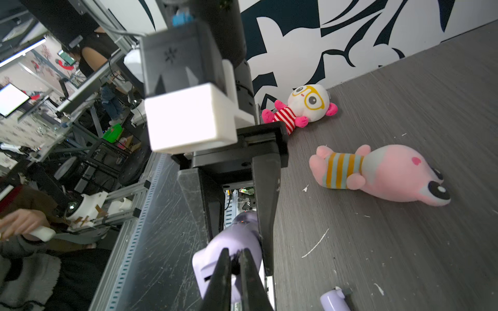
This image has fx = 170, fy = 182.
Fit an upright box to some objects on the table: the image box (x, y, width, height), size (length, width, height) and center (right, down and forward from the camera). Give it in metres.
pink plush toy: [309, 145, 142, 61]; [0.198, 0.102, 0.092]; [0.237, 0.029, 0.358] m

